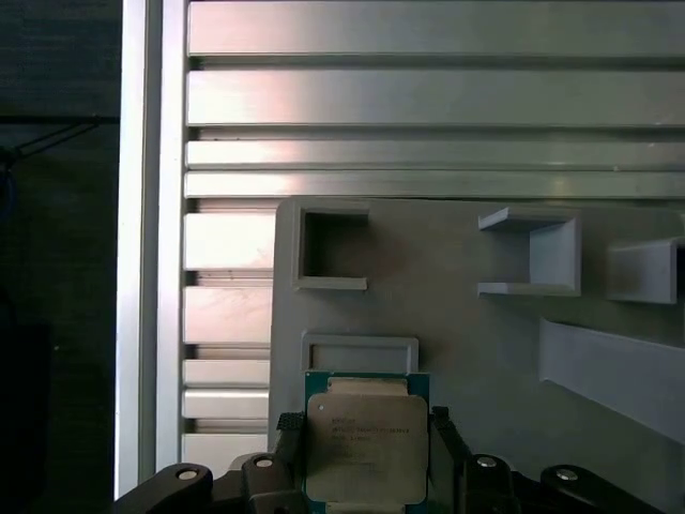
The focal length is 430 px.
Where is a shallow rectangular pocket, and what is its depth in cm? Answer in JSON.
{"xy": [361, 354], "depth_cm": 21.3}
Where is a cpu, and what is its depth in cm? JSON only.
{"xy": [366, 443], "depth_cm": 14.9}
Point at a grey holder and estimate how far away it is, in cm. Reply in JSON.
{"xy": [482, 322], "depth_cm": 22.2}
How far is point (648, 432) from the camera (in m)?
0.221
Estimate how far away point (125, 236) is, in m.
0.232
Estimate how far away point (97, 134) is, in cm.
110.9
